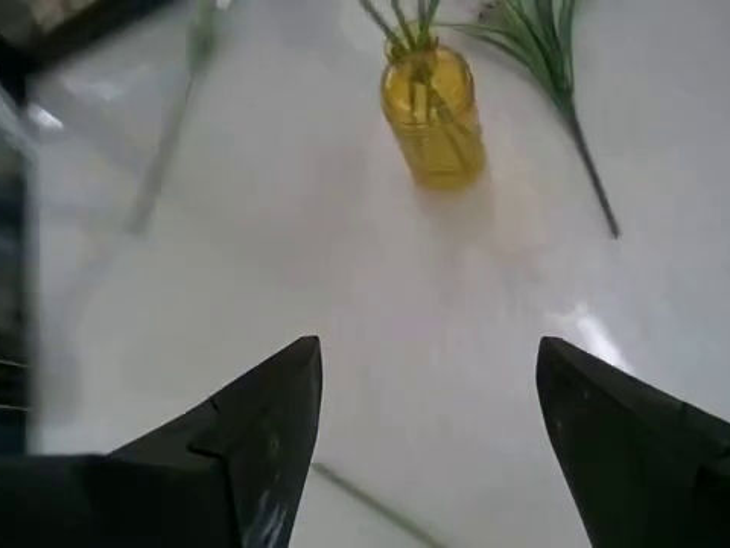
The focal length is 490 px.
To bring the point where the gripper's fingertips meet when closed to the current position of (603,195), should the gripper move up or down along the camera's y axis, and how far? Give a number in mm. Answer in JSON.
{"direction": "up", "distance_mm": 76}

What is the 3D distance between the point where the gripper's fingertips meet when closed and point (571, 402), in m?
0.03

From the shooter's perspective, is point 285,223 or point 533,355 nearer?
point 533,355

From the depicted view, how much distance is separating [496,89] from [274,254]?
0.787ft

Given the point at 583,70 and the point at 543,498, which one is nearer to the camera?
the point at 543,498

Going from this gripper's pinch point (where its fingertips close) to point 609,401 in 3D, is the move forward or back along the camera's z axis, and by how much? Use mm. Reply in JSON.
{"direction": "back", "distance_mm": 33}

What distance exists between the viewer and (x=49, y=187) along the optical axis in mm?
572

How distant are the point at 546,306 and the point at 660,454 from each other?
0.28 meters

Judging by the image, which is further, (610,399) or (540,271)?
(540,271)

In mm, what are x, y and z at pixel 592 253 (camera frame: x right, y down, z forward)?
(160, -14, 337)

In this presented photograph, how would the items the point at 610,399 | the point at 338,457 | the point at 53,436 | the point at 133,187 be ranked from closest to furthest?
the point at 610,399
the point at 338,457
the point at 53,436
the point at 133,187

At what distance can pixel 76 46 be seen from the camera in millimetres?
663

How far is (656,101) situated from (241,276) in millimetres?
364

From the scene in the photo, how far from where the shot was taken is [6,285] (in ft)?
1.66

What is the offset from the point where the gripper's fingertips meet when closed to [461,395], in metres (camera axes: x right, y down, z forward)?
(0.050, 0.063, 0.222)

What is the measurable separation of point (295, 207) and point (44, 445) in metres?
0.30

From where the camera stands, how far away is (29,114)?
2.105 feet

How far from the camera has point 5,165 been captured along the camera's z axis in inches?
23.81

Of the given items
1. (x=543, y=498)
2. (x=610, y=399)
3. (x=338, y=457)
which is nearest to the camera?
(x=610, y=399)

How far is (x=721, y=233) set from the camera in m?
0.31

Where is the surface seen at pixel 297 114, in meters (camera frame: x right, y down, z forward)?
(-0.066, -0.156, 0.487)

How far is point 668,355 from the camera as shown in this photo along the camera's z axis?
296 mm

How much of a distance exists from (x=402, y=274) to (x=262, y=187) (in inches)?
6.72

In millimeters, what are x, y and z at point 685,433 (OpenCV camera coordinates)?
(43, 21, 63)

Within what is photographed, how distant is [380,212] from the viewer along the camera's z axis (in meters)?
0.41

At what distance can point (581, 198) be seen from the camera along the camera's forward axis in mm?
356

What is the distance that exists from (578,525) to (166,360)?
0.34m
